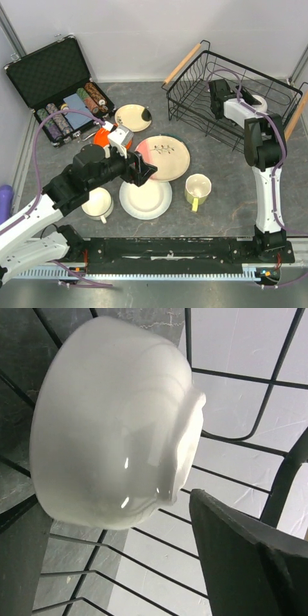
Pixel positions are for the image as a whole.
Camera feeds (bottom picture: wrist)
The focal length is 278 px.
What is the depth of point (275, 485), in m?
0.252
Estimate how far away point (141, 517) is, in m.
0.120
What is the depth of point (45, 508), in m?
0.119
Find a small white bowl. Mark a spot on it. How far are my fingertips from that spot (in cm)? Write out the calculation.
Where the fingertips would meet: pixel (120, 494), depth ≈ 15.0 cm
Small white bowl: pixel (110, 417), depth ≈ 9.9 cm
Ahead = object depth − fingertip depth = 9.9 − 15.0 = -5.1 cm
Right of the fingertips ≈ -0.3 cm
Down from the fingertips ≈ -3.3 cm
Straight-line distance = √(ahead² + right² + down²) = √((-5.1)² + (-0.3)² + (-3.3)²) = 6.1 cm
